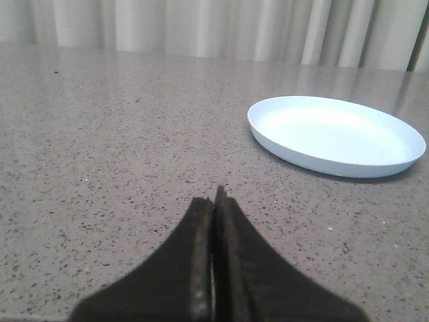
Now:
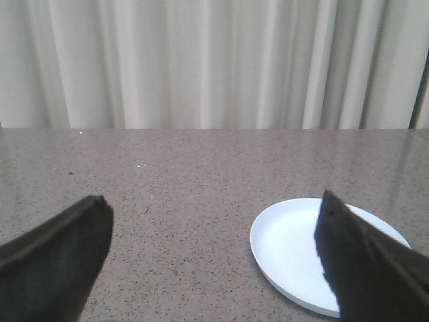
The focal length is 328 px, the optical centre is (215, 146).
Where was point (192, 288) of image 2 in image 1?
[185, 151]
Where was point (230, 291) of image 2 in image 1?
[225, 155]
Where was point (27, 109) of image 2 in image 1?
[13, 22]
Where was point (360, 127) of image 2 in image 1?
[359, 67]
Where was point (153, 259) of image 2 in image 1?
[143, 130]
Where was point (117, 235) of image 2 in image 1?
[105, 113]
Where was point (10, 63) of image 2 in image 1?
out of view
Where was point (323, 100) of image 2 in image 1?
[324, 34]
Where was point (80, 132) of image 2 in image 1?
[68, 49]
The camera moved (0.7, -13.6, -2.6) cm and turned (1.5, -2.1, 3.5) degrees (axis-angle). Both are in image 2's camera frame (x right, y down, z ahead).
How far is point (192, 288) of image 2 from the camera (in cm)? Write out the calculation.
Match in image 1: (185, 151)
Lens distortion: small
Corrected for the turn = (185, 151) rotated by (-1.5, 2.1, -3.5) degrees = (198, 161)
Parallax in y = 161 - 288 = -127 px
Pixels from centre = 161 - 146 = 15 px
Depth = (focal length * move down - pixels from centre * move ahead) / parallax = (328 * (-13.6) - 15 * (-2.6)) / (-127) = (-4460.8 - (-39)) / (-127) = -4421.8 / (-127) = 34.8 cm
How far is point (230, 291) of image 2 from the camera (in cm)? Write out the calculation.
Match in image 1: (225, 155)
Lens distortion: small
Corrected for the turn = (225, 155) rotated by (-1.5, 2.1, -3.5) degrees = (238, 163)
Parallax in y = 163 - 291 = -128 px
Pixels from centre = 163 - 146 = 17 px
Depth = (focal length * move down - pixels from centre * move ahead) / parallax = (328 * (-13.6) - 17 * (-2.6)) / (-128) = (-4460.8 - (-44.2)) / (-128) = -4416.6 / (-128) = 34.5 cm
